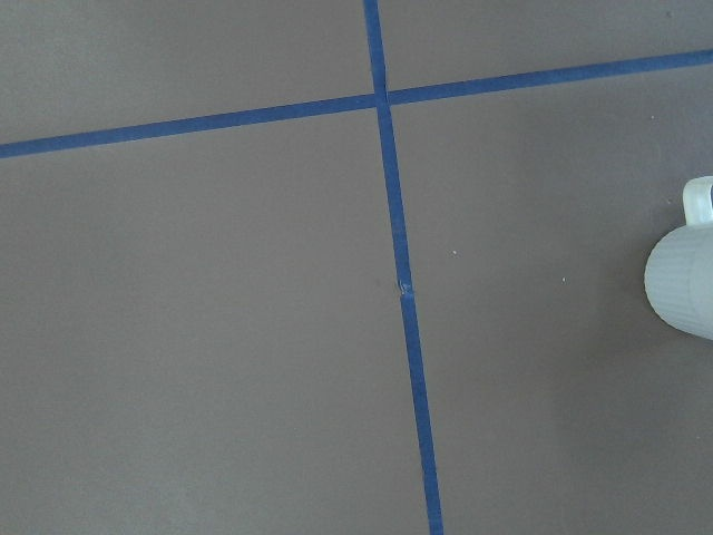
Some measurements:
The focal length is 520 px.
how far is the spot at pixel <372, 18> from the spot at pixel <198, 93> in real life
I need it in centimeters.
~13.3 centimeters
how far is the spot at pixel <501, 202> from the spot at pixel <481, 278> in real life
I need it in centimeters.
~5.5 centimeters
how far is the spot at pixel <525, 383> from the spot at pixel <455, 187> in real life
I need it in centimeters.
~14.8 centimeters
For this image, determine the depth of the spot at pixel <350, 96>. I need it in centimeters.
~36.5 centimeters
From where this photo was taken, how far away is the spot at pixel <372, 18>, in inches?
~14.3 inches
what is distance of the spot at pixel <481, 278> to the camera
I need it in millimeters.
~367 millimeters
